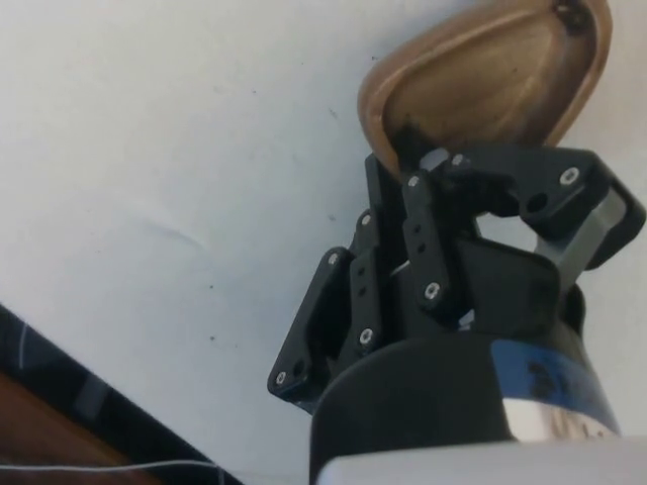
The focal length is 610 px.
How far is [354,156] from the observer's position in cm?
31.3

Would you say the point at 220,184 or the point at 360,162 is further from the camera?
the point at 220,184

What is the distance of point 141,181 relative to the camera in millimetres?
356

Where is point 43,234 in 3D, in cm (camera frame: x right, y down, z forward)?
(-18.6, -1.2, 41.0)

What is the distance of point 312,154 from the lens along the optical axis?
317mm

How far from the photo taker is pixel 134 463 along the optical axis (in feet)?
2.508

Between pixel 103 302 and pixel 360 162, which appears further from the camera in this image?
pixel 103 302

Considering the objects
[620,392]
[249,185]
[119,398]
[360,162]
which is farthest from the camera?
[119,398]

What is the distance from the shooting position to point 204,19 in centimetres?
27.6

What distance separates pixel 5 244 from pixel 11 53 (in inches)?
6.34

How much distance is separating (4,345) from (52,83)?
398 millimetres

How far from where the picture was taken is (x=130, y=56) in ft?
0.973

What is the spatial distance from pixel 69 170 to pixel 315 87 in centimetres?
16.5

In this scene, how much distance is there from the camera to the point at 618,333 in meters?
0.370

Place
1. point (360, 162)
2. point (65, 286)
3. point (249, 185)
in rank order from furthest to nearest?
point (65, 286)
point (249, 185)
point (360, 162)

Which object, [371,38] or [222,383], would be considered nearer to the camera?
[371,38]

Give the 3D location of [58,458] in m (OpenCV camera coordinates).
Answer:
(-0.339, 0.260, 0.787)

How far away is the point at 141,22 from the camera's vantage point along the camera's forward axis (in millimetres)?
283

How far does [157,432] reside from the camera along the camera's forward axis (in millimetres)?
712

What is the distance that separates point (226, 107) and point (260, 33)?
4.5 cm

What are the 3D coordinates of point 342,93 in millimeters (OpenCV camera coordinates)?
(8, -75, 288)

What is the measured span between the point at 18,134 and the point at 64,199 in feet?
0.156

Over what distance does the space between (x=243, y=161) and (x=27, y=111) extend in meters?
0.120
